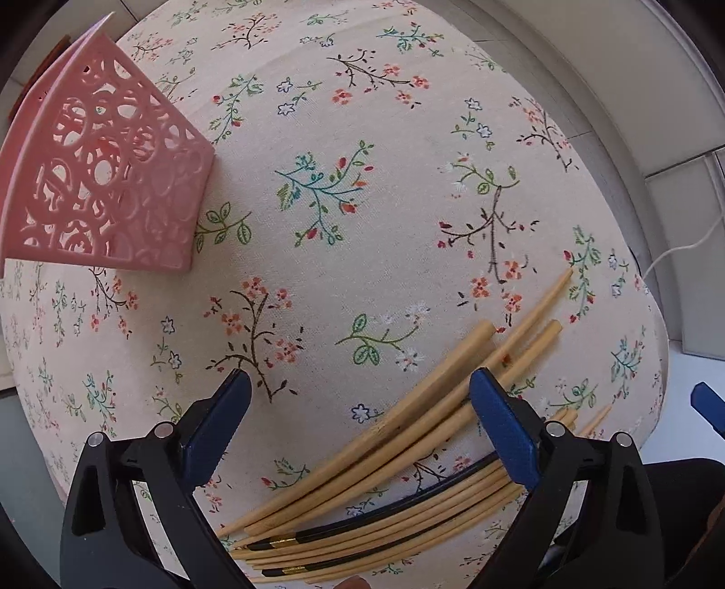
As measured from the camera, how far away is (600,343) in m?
0.12

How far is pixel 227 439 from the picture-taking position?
87 millimetres

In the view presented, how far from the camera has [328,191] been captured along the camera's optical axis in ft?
0.39

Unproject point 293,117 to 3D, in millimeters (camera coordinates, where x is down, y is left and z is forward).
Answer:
(-92, 35, 119)

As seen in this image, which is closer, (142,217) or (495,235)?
(142,217)

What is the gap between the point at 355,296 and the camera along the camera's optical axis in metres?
0.12

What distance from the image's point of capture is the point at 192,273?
0.391 ft

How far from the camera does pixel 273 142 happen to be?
119 mm

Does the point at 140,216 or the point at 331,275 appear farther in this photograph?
the point at 331,275

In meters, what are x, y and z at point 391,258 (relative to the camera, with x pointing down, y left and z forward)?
(-0.017, -0.012, 0.120)

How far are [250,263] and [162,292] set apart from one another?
0.06 metres

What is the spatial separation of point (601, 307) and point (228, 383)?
0.650ft

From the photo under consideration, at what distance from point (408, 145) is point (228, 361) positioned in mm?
134

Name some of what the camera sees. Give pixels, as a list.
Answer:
- pink plastic basket [100, 181]

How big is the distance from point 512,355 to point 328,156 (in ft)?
0.43

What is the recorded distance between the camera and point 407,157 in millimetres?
120

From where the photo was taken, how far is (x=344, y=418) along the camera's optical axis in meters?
0.12

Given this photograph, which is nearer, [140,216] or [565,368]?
[140,216]
